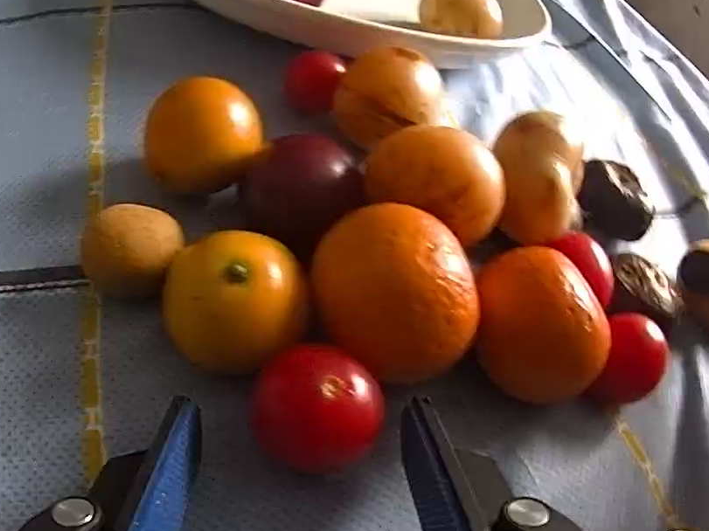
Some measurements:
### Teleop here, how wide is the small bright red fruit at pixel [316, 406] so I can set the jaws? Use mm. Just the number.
28

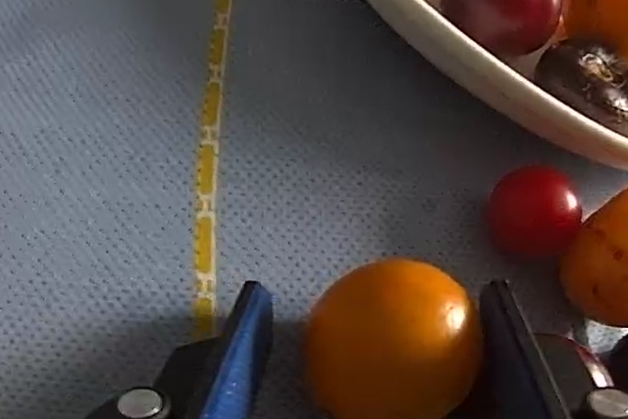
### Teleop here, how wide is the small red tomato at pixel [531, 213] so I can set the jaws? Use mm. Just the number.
27

